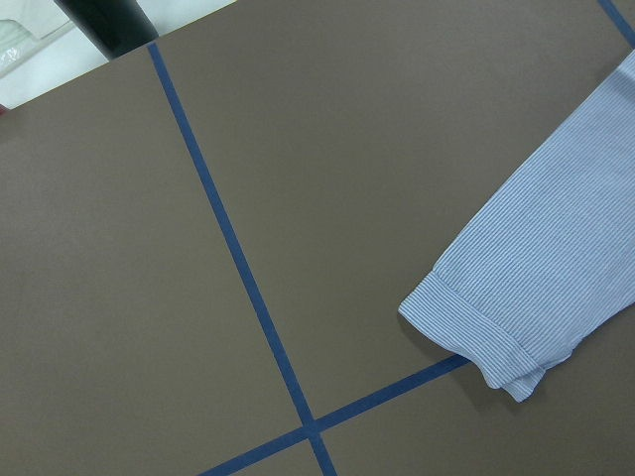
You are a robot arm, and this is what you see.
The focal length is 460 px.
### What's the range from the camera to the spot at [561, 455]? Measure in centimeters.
About 34 cm.

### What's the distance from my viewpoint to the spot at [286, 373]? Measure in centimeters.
Depth: 38 cm.

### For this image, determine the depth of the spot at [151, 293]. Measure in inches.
It's 16 in away.

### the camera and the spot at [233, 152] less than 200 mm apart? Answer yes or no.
no

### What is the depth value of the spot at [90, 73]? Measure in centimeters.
It's roughly 47 cm from the lens.

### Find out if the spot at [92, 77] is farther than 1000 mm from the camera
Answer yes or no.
no

